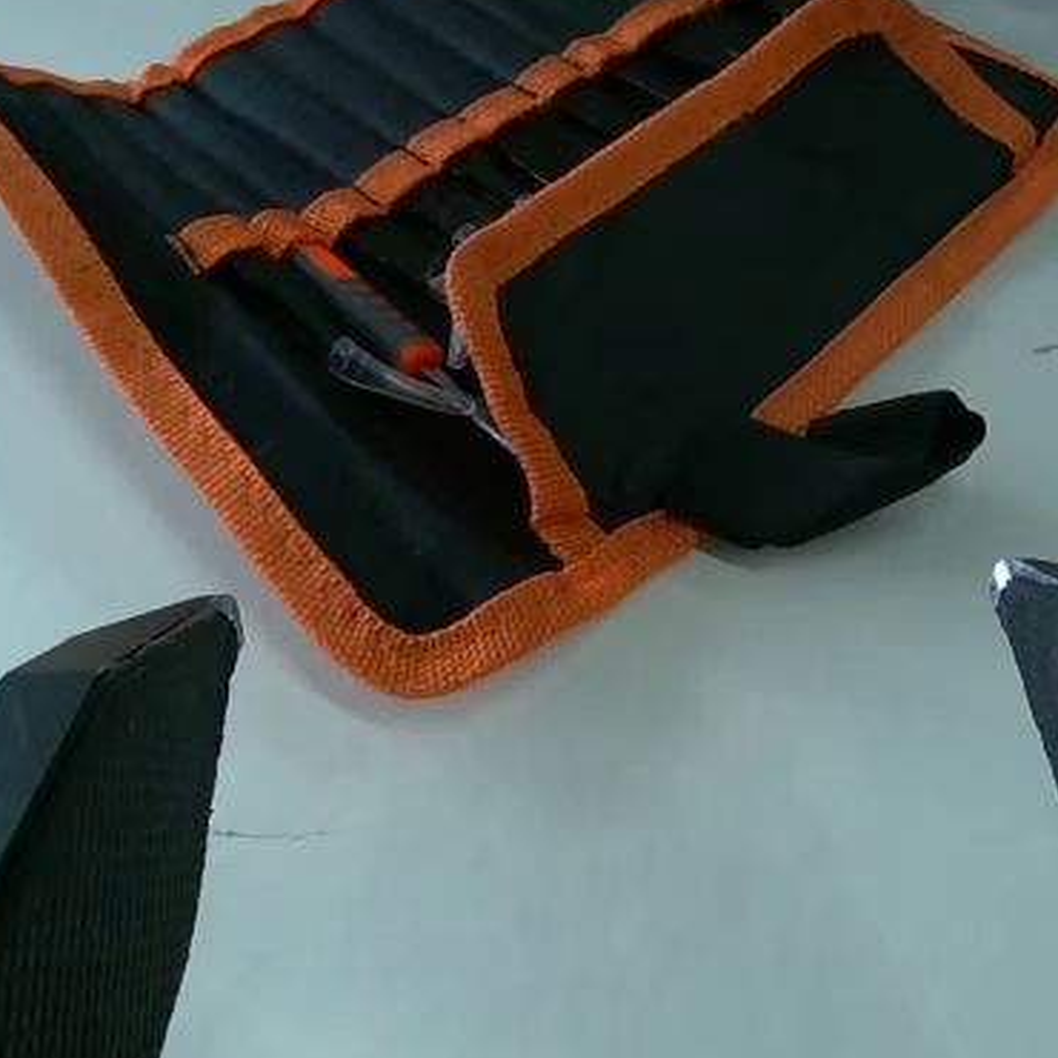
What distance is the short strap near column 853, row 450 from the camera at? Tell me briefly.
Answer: The distance between the lens and the short strap near column 853, row 450 is 0.183 meters.
